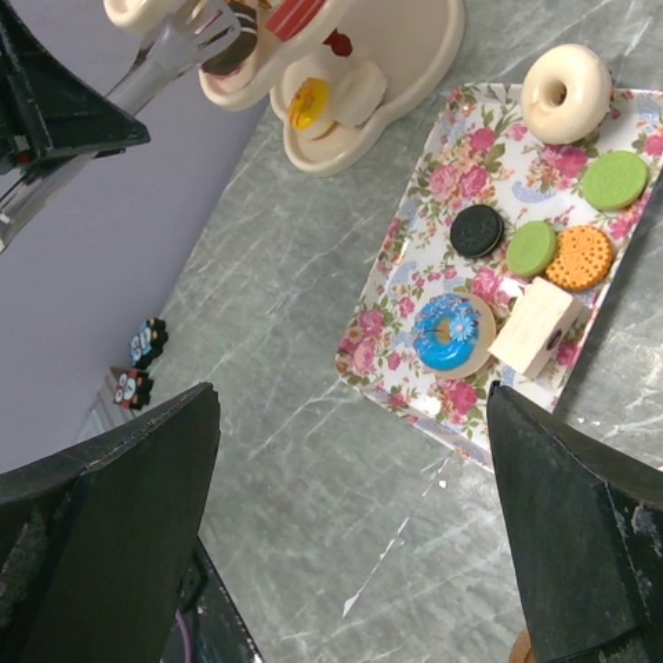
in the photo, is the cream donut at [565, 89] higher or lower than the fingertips higher
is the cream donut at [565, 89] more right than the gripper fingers yep
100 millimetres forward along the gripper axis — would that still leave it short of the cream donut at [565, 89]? yep
